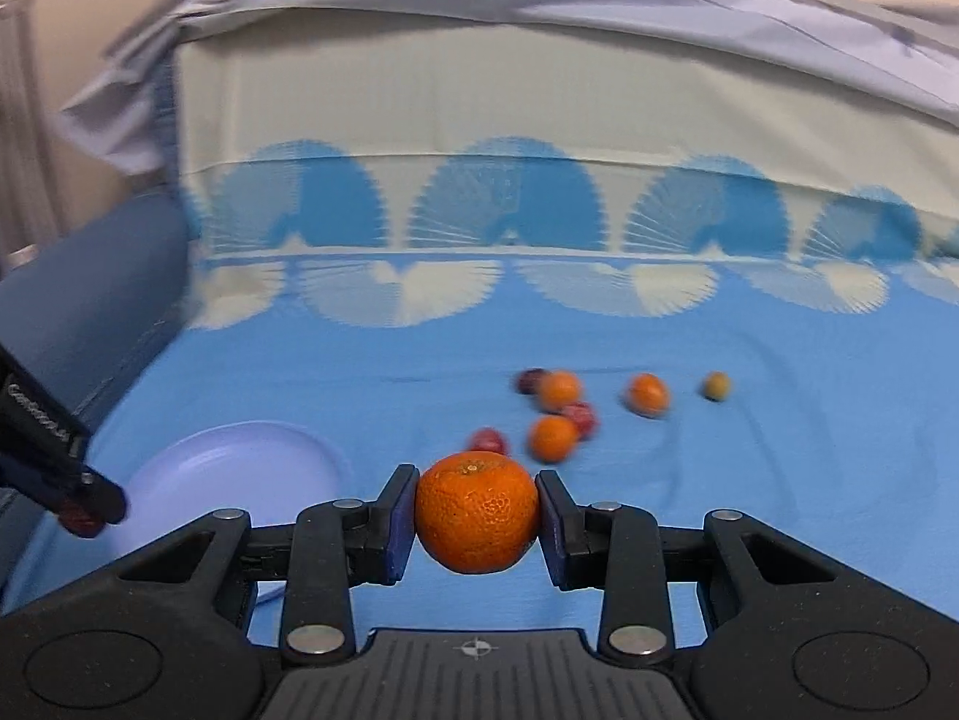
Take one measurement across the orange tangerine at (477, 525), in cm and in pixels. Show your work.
True span ~ 3.0 cm
Opposite edges: (477, 450), (477, 574)
Apparent span = 574 - 450 = 124 px
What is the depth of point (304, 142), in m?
0.69
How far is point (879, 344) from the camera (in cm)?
53.7
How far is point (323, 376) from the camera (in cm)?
56.4
